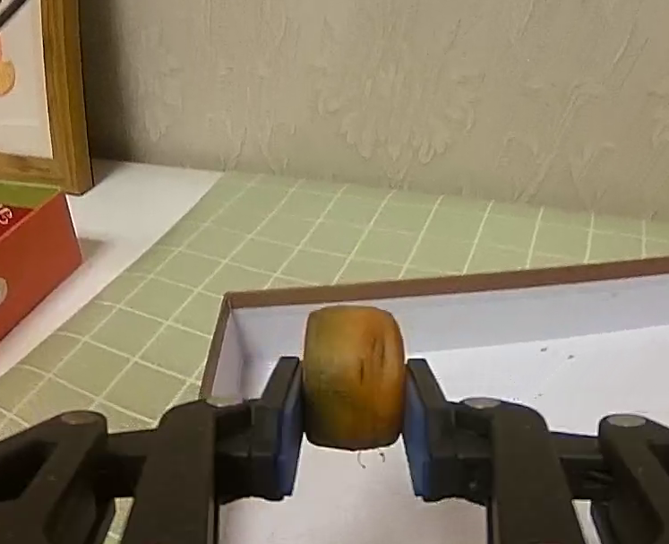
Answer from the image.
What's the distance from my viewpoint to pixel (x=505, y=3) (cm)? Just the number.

43.8

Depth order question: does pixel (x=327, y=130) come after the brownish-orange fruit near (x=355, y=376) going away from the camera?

Yes

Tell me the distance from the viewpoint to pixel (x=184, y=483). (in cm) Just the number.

8.1

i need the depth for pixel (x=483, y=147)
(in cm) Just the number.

50.2

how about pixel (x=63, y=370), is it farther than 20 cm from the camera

Yes

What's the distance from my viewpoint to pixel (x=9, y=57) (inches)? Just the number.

21.6

